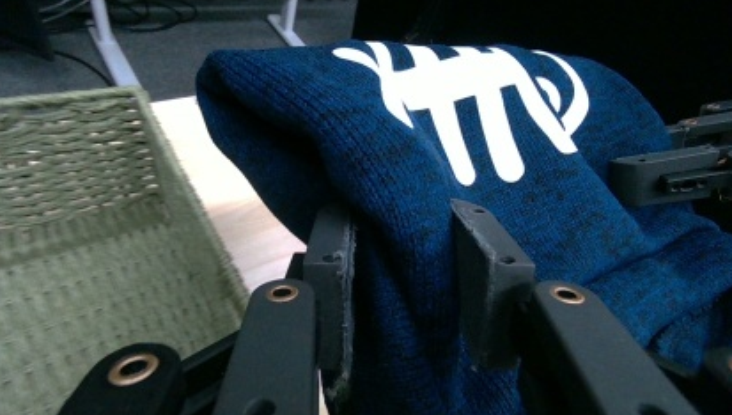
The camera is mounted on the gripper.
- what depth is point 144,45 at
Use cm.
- About 150.0 centimetres.
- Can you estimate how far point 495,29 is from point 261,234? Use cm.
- About 127.6 centimetres.
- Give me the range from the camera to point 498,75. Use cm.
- About 16.1 centimetres.
